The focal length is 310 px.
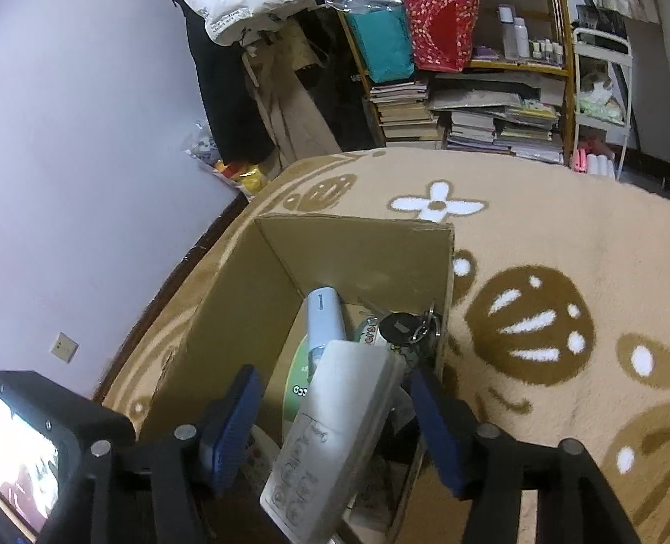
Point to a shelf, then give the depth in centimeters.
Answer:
[487, 63], 69.0 centimeters

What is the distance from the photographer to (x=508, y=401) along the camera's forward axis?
187 mm

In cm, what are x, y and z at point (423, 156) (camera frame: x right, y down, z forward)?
(13.3, -17.8, 43.0)

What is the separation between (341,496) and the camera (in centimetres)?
11.2

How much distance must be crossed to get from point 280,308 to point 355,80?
1.024 meters

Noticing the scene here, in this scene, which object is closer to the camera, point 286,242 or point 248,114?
point 286,242

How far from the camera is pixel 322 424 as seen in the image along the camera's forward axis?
5.28 inches

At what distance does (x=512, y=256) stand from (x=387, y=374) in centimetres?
20.4

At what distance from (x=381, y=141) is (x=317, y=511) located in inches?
45.16

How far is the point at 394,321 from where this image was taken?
0.217 metres

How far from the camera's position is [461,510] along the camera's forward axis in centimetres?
15.0

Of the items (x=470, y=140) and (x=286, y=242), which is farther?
(x=470, y=140)

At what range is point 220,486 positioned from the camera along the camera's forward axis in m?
0.063

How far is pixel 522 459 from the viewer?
0.059 meters

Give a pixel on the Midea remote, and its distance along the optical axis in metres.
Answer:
(332, 430), 0.130 metres

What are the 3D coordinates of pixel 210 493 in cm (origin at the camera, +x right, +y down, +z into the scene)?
(-3.3, 5.7, 6.0)

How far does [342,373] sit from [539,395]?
0.529 feet

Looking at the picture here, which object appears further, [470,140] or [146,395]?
[470,140]

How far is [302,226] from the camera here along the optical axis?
21.3 centimetres
